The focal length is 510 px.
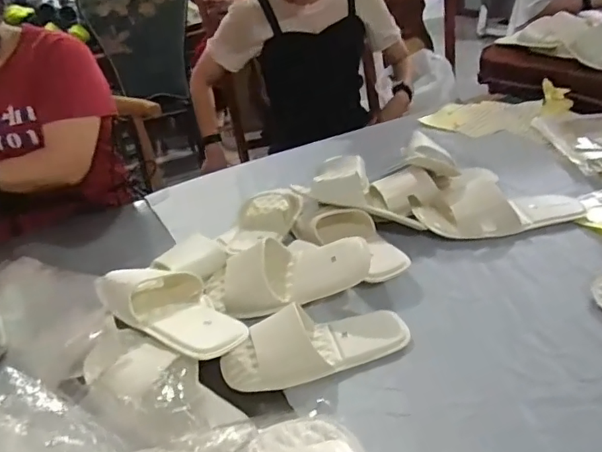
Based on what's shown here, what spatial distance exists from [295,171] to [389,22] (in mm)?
495

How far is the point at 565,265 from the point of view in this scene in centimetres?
69.0

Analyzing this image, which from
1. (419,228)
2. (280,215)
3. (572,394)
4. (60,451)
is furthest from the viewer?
(280,215)

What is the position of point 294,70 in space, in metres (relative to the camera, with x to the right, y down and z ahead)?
(-0.017, -0.404, 1.345)

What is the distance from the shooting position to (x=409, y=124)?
1.164m

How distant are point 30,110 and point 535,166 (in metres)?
0.977

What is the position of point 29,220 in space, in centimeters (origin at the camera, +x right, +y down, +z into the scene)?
(-55.6, -1.1, 106.9)

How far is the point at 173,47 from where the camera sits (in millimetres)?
2037

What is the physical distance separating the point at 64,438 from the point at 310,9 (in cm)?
106.0

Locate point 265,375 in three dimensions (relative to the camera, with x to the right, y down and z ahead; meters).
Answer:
(-0.041, 0.171, 0.585)

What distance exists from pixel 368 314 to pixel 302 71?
2.824 feet

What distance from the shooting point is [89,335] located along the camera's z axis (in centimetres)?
60.5

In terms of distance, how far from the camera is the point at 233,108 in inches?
63.45

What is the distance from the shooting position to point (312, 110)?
1.396 metres

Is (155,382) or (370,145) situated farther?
(370,145)

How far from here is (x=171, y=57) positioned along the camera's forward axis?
205.7 centimetres

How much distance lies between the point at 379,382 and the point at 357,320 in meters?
0.086

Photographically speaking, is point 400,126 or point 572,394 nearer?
point 572,394

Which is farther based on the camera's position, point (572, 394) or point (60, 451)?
point (572, 394)

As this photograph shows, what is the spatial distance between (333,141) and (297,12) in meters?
0.358

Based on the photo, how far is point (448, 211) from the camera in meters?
0.791

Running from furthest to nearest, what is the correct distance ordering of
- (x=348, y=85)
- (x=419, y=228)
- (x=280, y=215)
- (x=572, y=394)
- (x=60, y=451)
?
1. (x=348, y=85)
2. (x=280, y=215)
3. (x=419, y=228)
4. (x=572, y=394)
5. (x=60, y=451)

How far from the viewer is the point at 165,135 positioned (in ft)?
8.621
